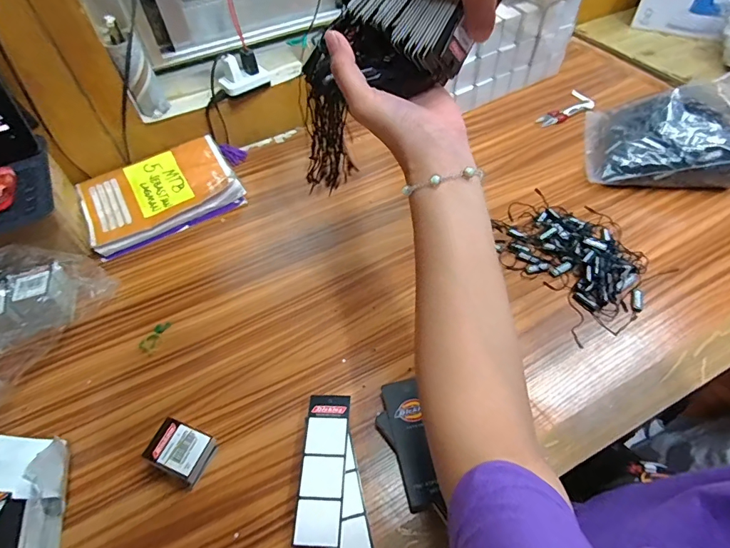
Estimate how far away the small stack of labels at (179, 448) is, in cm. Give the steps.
Edges: (154, 434), (207, 465)
True size ≈ 5.4 cm
Apparent size = √((207 − 154)² + (465 − 434)²) = 61 px
Focal length ≈ 420 px
Distance from the camera = focal length × true size / apparent size = 420 × 5.4 / 61 = 37.2 cm
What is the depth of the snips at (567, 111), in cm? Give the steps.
Edges: (536, 123), (592, 99)
True size ≈ 10.0 cm
Apparent size = √((592 − 536)² + (123 − 99)²) = 61 px
Distance from the camera = focal length × true size / apparent size = 420 × 10.0 / 61 = 68.9 cm
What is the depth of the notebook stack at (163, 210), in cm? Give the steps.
Edges: (87, 228), (233, 170)
True size ≈ 22.7 cm
Apparent size = √((233 − 87)² + (228 − 170)²) = 157 px
Distance from the camera = focal length × true size / apparent size = 420 × 22.7 / 157 = 60.7 cm
